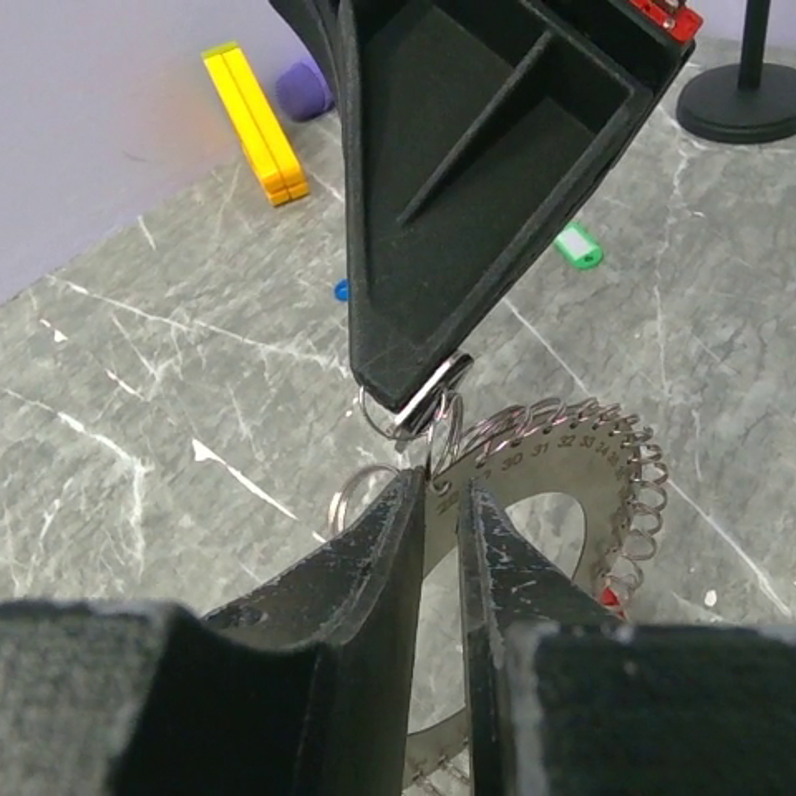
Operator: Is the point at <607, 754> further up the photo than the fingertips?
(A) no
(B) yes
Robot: A
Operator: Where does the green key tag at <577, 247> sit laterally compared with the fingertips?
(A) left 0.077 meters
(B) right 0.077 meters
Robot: B
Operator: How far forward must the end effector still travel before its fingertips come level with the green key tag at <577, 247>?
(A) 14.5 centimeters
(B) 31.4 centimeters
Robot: B
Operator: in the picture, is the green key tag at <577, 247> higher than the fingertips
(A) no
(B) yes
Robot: B
